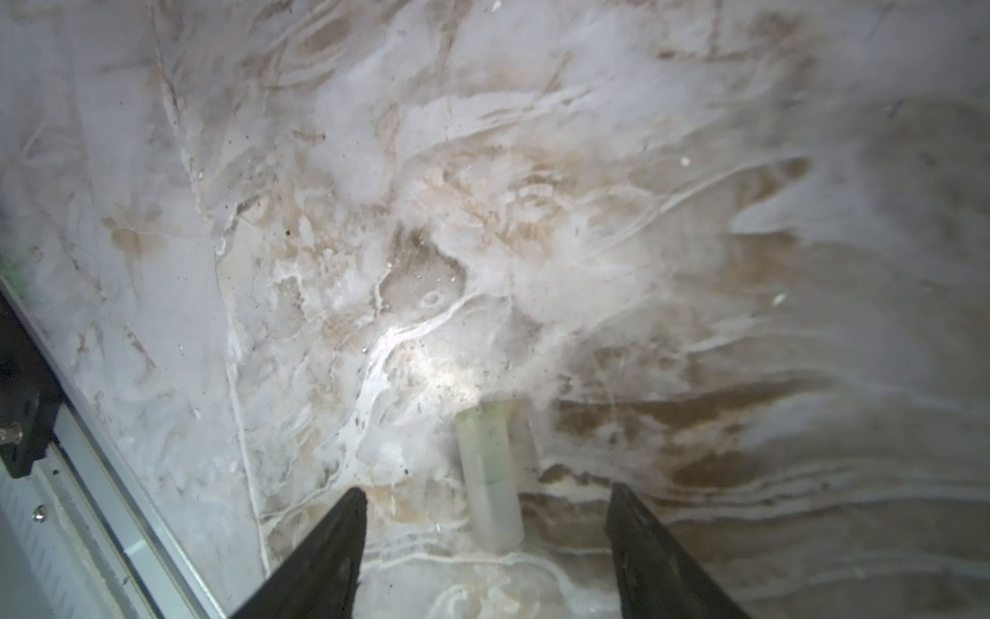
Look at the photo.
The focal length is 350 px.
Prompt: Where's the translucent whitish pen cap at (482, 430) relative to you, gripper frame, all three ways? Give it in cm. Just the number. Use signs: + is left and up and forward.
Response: [0.2, 0.2, 2.3]

